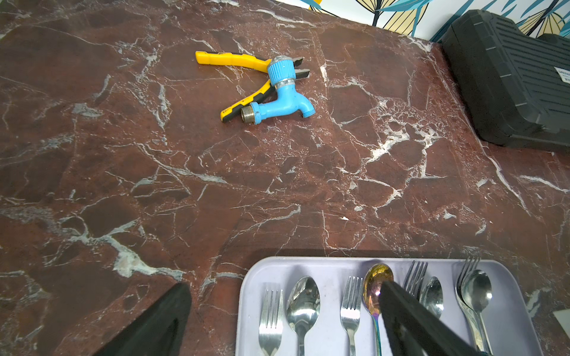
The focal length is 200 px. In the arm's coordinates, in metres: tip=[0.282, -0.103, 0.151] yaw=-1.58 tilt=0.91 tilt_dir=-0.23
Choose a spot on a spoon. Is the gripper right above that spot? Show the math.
Spoon: at (303, 304)
Spot straight below the gripper: (251, 279)
Gap right in the image ≈ 0.052 m
Gap up in the image ≈ -0.023 m
Image right, in the arm's axes = (cos(yaw), sin(yaw)) = (cos(-1.58), sin(-1.58)) = (-0.009, -1.000)
Image up, in the arm's axes = (-sin(yaw), cos(yaw)) = (1.000, -0.009)
Move = gap right × image right + gap up × image up = 0.052 × (-0.009, -1.000) + (-0.023) × (1.000, -0.009) = (-0.023, -0.052) m
Target = tip + move = (0.282, -0.103) + (-0.023, -0.052) = (0.259, -0.155) m
Length of the move = √((-0.023)² + (-0.052)²) = 0.057 m
Lined up (within 0.02 m)? 0.057 ≥ 0.02, so no
